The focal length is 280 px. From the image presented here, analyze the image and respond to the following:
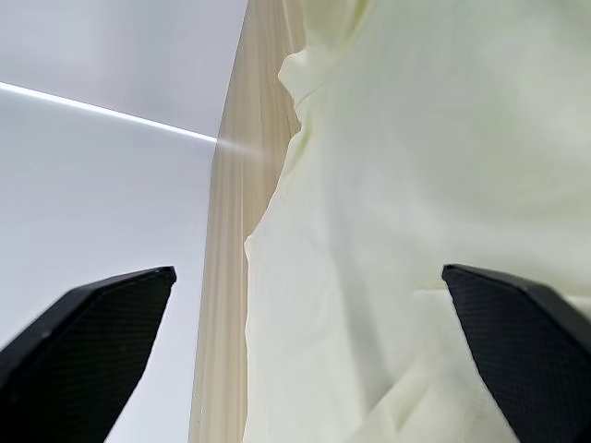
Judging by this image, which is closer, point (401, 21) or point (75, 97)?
point (401, 21)

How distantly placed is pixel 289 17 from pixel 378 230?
350mm

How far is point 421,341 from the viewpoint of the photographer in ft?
0.438

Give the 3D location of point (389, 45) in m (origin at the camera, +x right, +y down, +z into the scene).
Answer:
(0.059, -0.129, 0.185)

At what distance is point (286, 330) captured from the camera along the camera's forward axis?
0.859 feet

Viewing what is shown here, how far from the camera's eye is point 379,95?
18.9cm

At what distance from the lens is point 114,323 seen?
6.7cm

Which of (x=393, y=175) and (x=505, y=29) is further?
(x=393, y=175)

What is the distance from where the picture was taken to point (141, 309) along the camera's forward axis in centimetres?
7.7

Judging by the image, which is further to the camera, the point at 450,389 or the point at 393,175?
the point at 393,175

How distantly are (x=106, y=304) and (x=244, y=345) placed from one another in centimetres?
36.4

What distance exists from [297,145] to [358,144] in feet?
0.297

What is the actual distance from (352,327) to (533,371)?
0.403ft

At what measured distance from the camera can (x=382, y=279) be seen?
0.536 feet

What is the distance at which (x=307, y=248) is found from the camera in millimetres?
244

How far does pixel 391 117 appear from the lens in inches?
6.91

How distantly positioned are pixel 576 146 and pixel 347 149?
13.9 centimetres

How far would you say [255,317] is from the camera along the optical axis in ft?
1.122

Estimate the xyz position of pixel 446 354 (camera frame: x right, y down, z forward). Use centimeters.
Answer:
(6.3, 4.9, 12.1)

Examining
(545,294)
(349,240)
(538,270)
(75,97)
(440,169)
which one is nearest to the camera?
(545,294)

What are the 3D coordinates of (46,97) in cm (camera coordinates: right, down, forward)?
(-72.8, -41.2, 79.3)

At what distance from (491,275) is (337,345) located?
0.133 meters

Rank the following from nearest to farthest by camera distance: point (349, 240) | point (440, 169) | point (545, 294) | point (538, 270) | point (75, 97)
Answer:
point (545, 294), point (538, 270), point (440, 169), point (349, 240), point (75, 97)
